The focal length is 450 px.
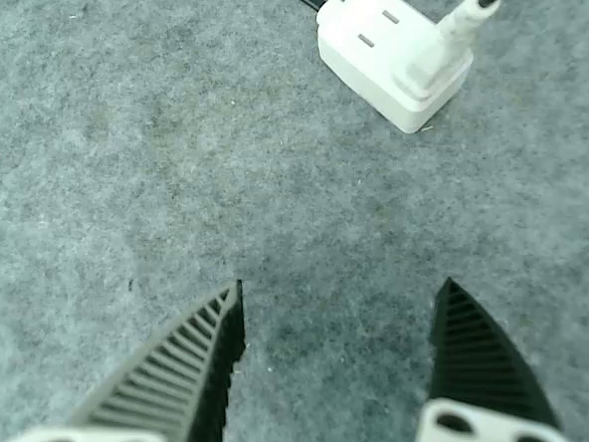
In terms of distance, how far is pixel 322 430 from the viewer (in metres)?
0.13

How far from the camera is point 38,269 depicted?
142mm

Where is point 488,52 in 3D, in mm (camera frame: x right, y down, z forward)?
(58, -50, 135)

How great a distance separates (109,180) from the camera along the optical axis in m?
0.14

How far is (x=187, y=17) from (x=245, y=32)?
0.02 m

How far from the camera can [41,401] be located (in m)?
0.14

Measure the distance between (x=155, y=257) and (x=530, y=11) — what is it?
0.443 feet

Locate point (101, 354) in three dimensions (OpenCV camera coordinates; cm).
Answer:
(-5.7, 4.0, 13.5)

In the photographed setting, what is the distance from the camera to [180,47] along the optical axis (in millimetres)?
145

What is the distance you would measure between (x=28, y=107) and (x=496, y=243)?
6.09 inches

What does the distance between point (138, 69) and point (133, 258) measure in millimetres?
62

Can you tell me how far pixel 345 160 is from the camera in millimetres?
136

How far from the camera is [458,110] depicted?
5.30 inches

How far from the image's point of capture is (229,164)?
139 millimetres

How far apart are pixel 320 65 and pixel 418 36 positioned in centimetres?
3.0

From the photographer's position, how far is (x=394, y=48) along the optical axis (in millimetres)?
126

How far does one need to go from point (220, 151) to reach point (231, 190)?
0.042 ft

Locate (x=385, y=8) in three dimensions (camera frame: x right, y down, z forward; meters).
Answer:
(0.025, -0.060, 0.127)
